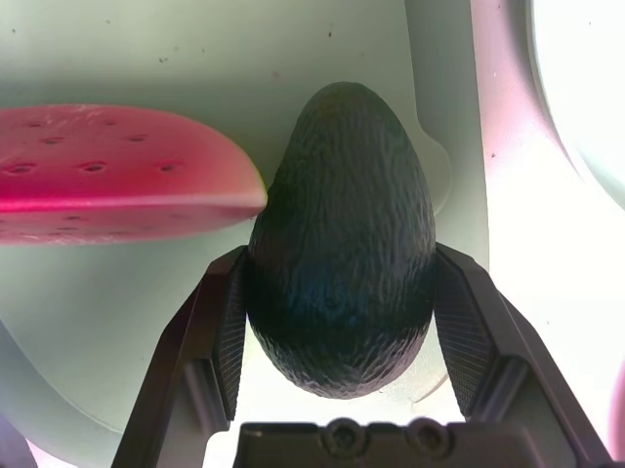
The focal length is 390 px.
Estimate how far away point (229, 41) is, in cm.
12.8
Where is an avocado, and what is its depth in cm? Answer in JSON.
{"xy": [342, 249], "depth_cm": 10.1}
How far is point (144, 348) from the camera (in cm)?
16.2
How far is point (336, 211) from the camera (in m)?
0.102
